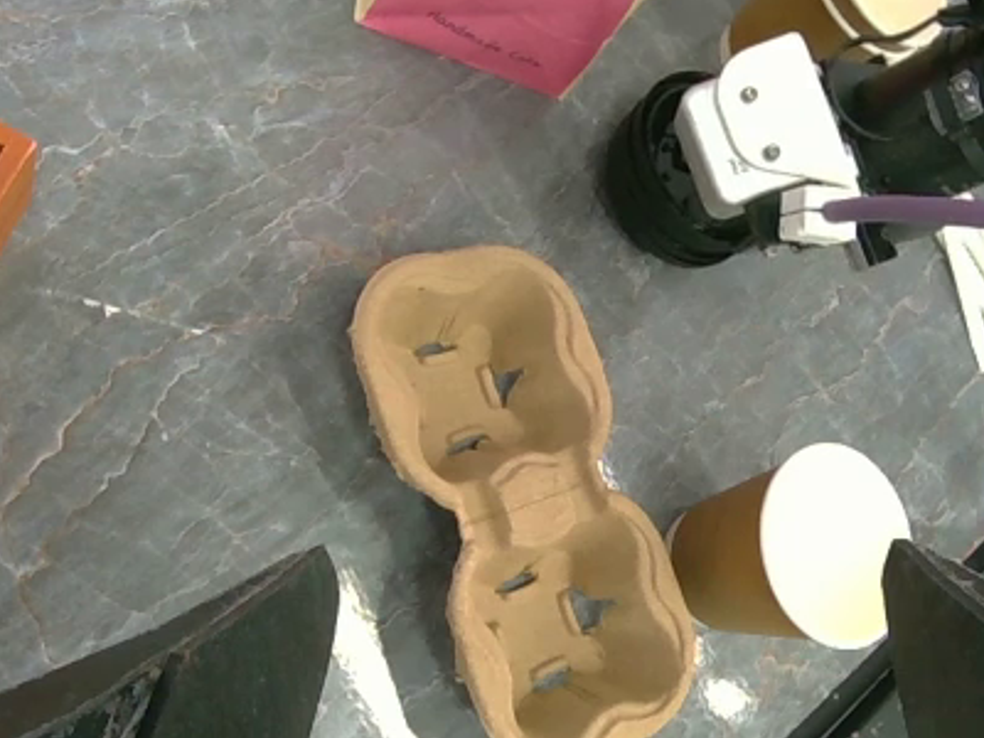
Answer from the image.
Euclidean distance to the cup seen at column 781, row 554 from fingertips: 25cm.
